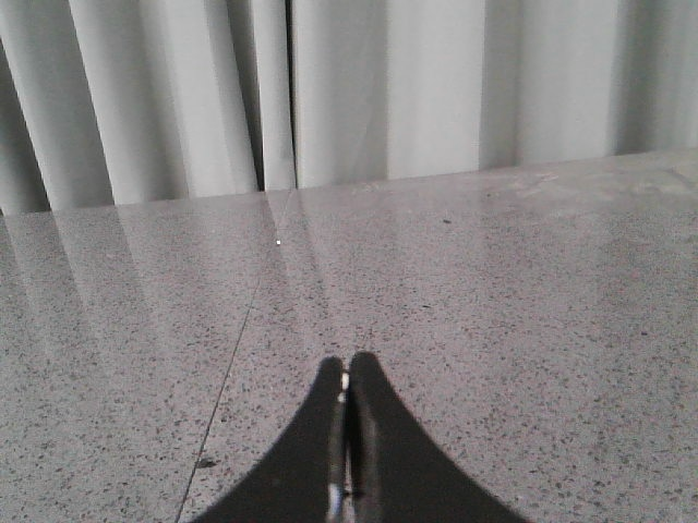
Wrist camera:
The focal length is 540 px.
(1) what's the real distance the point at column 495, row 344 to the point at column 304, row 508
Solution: 265 mm
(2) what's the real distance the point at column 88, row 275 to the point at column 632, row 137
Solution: 659 mm
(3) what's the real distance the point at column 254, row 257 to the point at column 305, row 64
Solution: 283 mm
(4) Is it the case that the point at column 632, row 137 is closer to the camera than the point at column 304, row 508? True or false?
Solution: False
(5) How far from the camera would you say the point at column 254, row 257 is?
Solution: 477 mm
